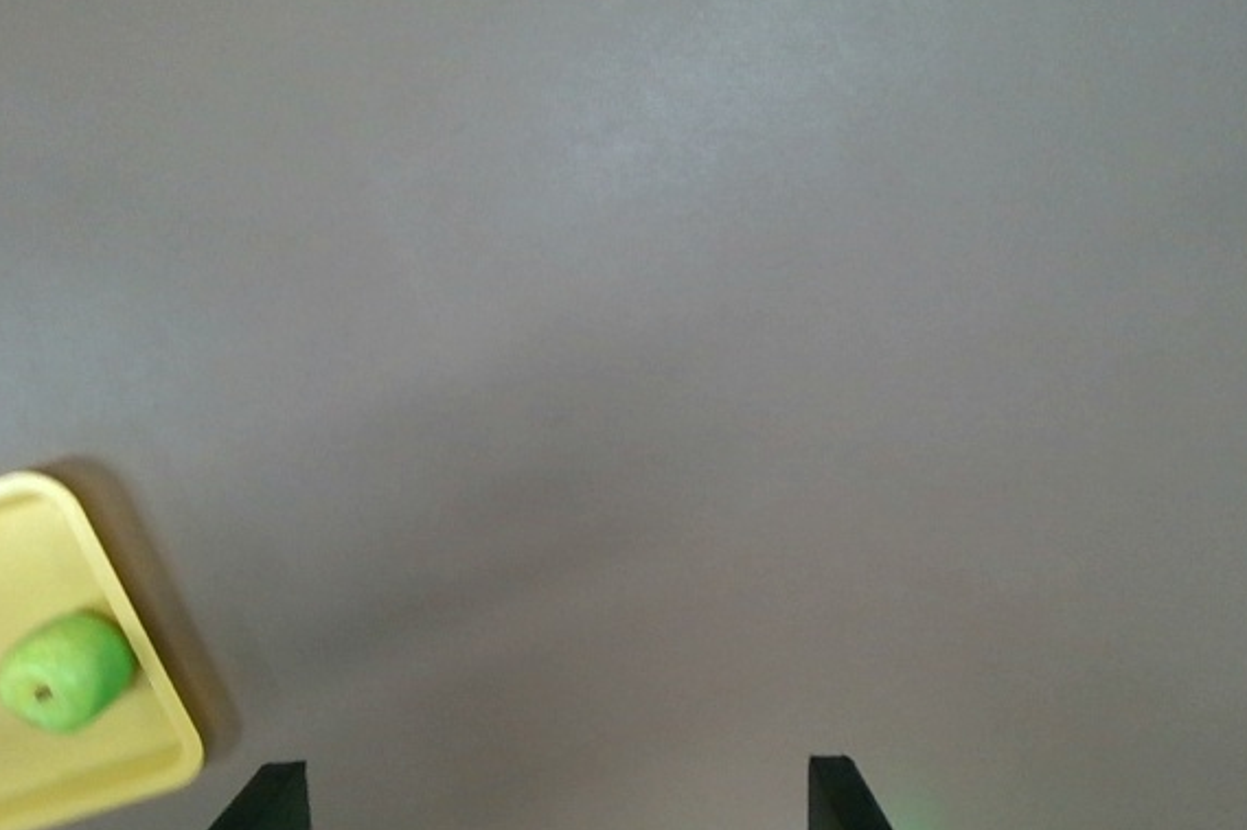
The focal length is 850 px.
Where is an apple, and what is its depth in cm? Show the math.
Pixel: (73, 664)
Edge pixels: (35, 631), (98, 716)
Apparent size = √((98 − 35)² + (716 − 631)²) = 106 px
Physical size ≈ 7.3 cm
Distance = focal length × physical size / apparent size = 850 × 7.3 / 106 = 58.5 cm
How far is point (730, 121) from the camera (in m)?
0.553
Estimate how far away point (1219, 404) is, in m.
0.611
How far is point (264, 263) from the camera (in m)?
0.572
